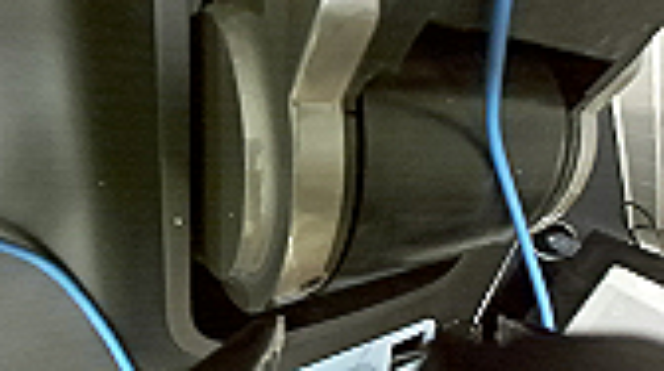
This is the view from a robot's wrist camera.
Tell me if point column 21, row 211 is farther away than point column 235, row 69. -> yes
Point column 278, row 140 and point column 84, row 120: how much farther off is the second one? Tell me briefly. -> Depth difference is 41mm.
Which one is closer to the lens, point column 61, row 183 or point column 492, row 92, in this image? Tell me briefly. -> Pretty sure it's point column 492, row 92.
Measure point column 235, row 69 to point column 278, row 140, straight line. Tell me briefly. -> Best guess: 25mm.
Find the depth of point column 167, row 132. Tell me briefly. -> It's roughly 126mm from the lens.
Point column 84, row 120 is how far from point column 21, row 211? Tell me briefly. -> ~44mm
